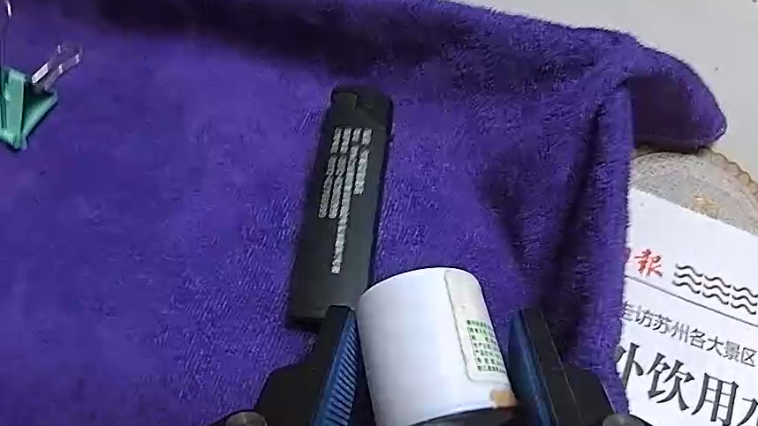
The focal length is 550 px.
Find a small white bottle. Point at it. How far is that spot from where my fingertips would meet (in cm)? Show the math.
Where the fingertips would meet: at (439, 337), depth ≈ 12.9 cm
Small white bottle: at (434, 362), depth ≈ 9.9 cm
Forward = object depth - fingertip depth = 9.9 - 12.9 = -3.0 cm
Right of the fingertips ≈ -0.1 cm
Down from the fingertips ≈ -0.3 cm
Distance = √(forward² + right² + down²) = √((-3.0)² + (-0.1)² + (-0.3)²) = 3.0 cm
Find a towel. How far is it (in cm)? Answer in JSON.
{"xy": [142, 256], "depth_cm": 14.5}
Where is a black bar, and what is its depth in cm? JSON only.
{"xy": [345, 216], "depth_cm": 14.5}
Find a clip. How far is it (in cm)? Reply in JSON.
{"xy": [10, 101], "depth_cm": 15.8}
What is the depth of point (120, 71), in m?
0.186
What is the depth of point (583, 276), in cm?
12.1
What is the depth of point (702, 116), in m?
0.173
